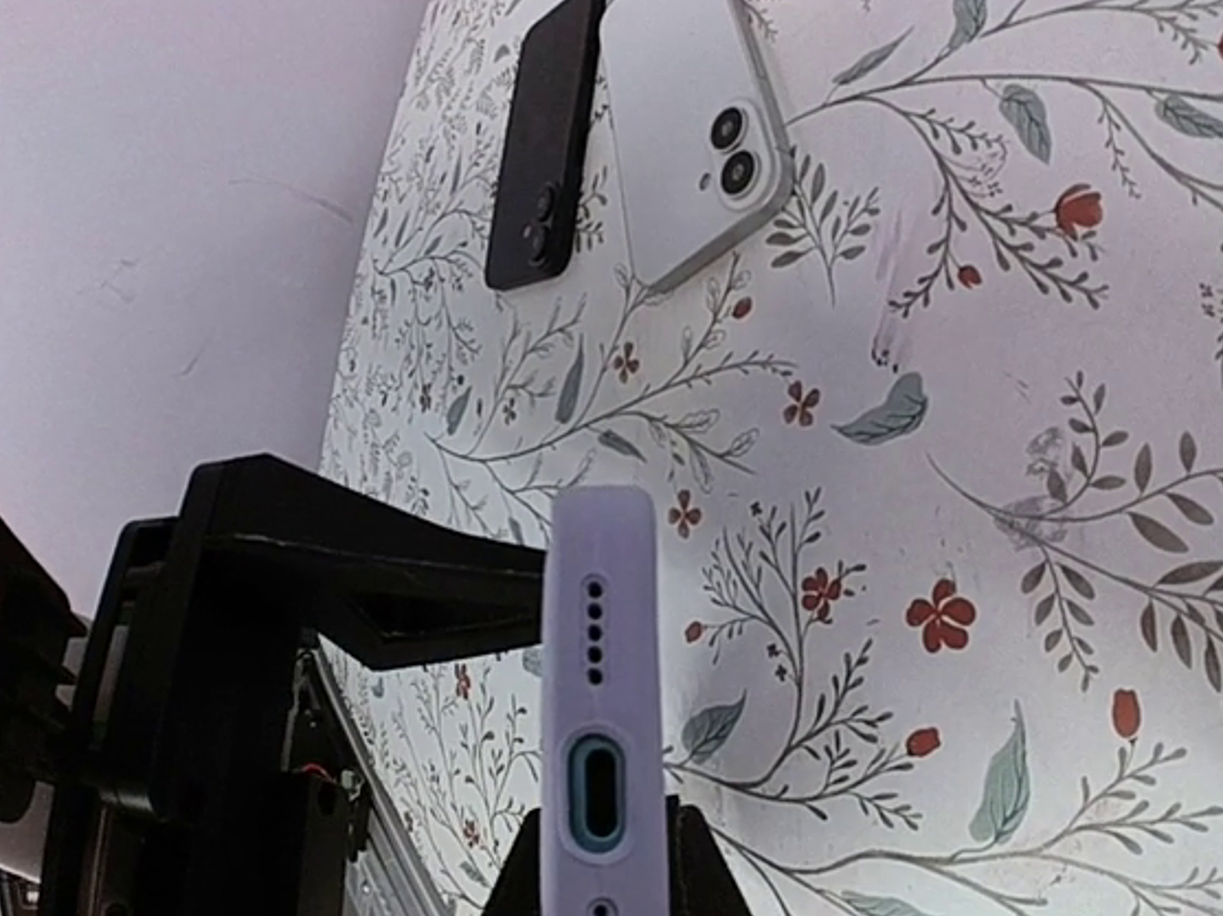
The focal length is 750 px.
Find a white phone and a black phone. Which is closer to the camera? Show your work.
White phone: at (604, 853), depth ≈ 6.3 cm
Black phone: at (550, 113), depth ≈ 31.6 cm
Depths: 6.3 < 31.6
Closer to the camera: white phone
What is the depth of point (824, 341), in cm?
18.9
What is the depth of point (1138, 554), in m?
0.117
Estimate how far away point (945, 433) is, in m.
0.157
